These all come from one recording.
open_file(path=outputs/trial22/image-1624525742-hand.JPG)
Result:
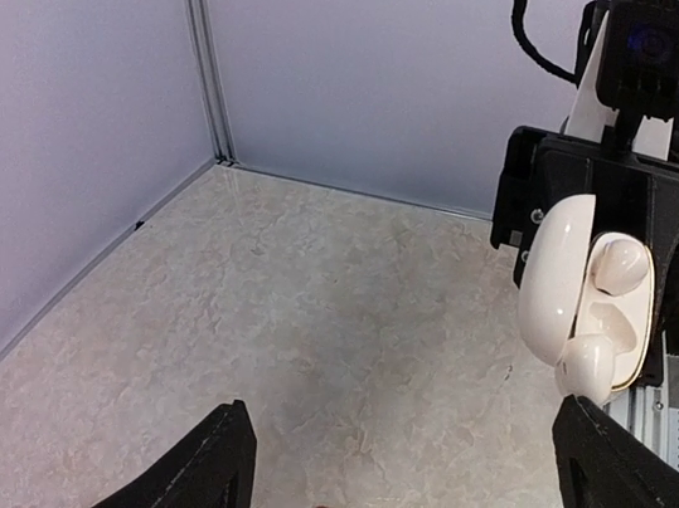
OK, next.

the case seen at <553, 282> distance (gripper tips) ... 0.05 m
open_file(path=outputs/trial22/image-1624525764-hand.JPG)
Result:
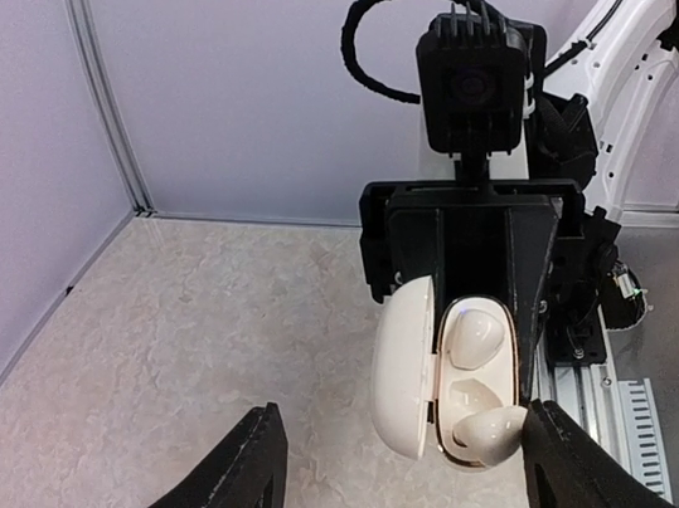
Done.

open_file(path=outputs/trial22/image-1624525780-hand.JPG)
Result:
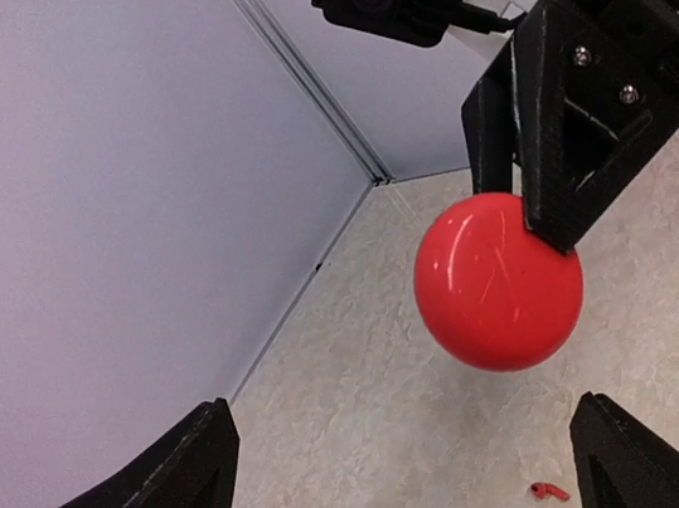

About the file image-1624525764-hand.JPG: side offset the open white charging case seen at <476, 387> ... 0.02 m right
